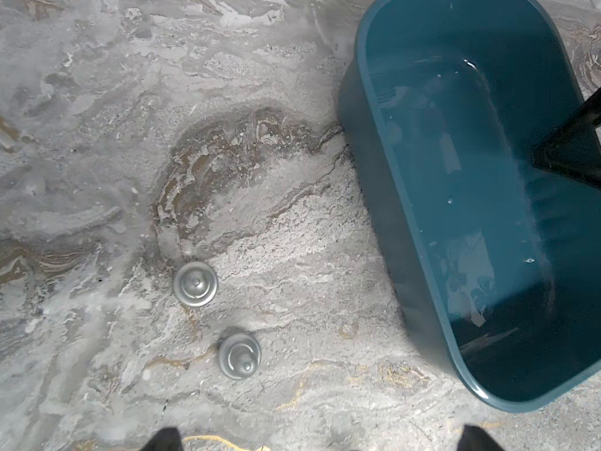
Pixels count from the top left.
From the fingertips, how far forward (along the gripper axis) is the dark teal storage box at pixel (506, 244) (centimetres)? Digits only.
20.1
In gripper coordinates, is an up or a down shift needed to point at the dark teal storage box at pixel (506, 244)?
down
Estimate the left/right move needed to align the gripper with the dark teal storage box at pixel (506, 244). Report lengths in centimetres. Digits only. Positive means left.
-14.2
